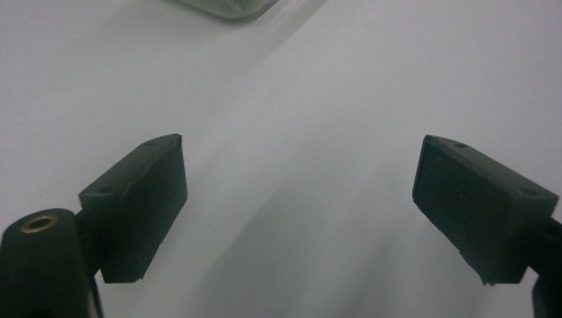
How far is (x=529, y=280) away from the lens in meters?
0.10

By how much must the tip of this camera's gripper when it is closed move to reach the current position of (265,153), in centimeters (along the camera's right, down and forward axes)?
(-1.7, -0.5, 2.9)

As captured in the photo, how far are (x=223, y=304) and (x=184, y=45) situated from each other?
161mm

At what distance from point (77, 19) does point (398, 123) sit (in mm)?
252

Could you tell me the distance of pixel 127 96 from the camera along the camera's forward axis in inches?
6.81

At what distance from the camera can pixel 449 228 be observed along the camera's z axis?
0.08 meters

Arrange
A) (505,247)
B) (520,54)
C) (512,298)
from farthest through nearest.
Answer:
(520,54)
(512,298)
(505,247)

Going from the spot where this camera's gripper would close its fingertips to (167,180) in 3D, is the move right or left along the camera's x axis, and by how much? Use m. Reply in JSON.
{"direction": "left", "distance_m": 0.045}

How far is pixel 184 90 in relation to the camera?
0.17 m

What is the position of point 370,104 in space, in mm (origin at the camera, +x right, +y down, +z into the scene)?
(47, -29, 150)

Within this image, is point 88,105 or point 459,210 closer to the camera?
point 459,210

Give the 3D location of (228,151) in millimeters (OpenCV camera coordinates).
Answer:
(-26, -4, 144)

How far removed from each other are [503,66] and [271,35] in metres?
0.13

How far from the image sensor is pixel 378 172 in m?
0.13

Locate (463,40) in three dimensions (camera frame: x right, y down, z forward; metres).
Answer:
(0.107, -0.070, 0.167)

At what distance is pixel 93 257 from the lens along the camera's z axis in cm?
6.5

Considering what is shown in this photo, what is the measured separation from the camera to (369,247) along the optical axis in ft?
0.37

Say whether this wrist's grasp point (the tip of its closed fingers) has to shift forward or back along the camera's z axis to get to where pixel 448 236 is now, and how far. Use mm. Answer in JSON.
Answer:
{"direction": "back", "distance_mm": 28}

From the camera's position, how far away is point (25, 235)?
61 millimetres

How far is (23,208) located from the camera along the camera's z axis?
139 millimetres

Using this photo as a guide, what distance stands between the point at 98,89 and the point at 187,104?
64 millimetres

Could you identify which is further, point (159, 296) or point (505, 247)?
point (159, 296)

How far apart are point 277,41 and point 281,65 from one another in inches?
0.89

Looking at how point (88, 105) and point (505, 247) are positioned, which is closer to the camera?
point (505, 247)

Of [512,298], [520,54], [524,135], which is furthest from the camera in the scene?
[520,54]

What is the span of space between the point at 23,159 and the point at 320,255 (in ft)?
0.55

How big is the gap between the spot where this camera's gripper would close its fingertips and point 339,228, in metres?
0.03
